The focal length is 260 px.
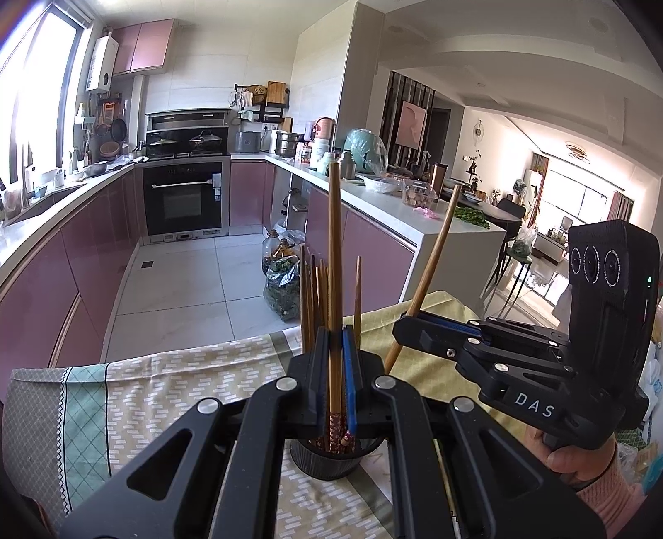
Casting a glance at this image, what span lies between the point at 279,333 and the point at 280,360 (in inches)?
1.94

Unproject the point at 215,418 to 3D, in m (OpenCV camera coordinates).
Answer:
(-0.035, 0.044, 0.060)

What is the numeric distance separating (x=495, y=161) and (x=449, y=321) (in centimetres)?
605.6

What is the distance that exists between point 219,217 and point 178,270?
0.726 m

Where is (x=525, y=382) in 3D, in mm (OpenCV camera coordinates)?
(81, 48, 77)

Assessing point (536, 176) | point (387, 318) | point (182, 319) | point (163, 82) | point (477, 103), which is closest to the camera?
point (387, 318)

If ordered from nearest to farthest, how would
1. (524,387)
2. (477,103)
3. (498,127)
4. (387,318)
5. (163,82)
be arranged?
1. (524,387)
2. (387,318)
3. (163,82)
4. (477,103)
5. (498,127)

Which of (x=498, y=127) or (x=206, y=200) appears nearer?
(x=206, y=200)

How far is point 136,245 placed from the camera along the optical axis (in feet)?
5.879

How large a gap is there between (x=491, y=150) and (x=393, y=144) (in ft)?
9.045

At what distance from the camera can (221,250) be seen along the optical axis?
2.094 metres

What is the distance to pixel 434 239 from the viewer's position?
0.728 metres

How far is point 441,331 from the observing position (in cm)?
13.3

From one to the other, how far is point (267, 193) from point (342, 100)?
1092 millimetres

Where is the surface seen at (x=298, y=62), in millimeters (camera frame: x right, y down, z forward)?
(-367, -2200, 2050)

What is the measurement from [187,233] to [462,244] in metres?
2.261

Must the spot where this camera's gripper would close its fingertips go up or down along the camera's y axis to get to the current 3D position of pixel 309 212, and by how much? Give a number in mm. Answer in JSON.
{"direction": "up", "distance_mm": 359}

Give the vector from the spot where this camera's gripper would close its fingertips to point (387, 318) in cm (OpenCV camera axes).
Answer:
(10.3, 5.9, 34.3)

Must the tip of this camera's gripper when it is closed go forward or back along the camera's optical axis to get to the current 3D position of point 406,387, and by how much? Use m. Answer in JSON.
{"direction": "back", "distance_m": 0.055}

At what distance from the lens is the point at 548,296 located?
3023mm

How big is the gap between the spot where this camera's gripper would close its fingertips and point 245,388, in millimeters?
236

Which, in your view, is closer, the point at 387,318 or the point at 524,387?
the point at 524,387

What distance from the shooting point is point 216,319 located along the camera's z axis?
138.4 cm

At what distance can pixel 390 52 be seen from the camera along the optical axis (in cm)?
225.4

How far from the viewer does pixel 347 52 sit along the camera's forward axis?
1.336 metres

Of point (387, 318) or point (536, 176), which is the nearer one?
point (387, 318)

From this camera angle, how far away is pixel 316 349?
10.1cm
